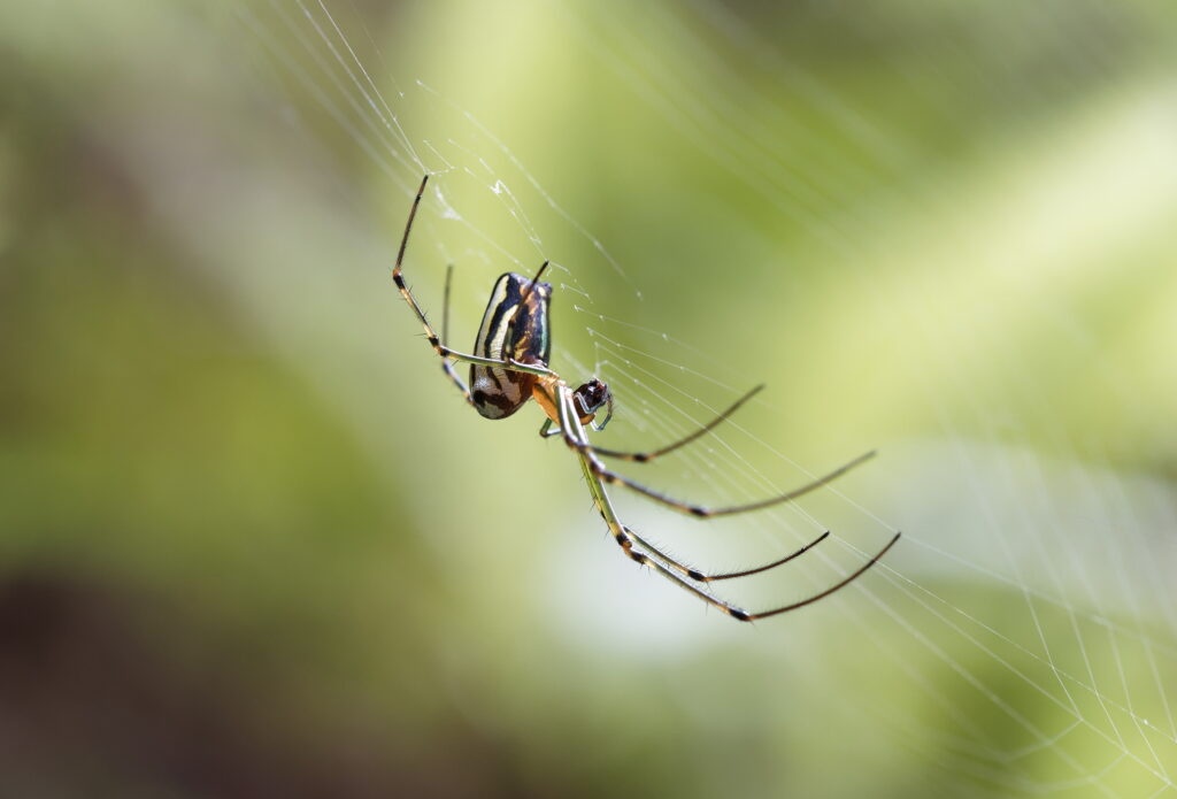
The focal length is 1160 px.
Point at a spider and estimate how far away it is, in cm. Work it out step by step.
Pixel: (579, 407)
Edge pixels: (399, 262), (813, 601)
Size in the image = √((813 - 399)² + (601 - 262)²) = 535 px
Real size ≈ 2.2 cm
Depth = focal length · real size / size in the image = 1160 · 2.2 / 535 = 4.8 cm
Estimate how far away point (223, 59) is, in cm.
6.4
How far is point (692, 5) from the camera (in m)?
0.06
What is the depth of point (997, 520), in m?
0.05
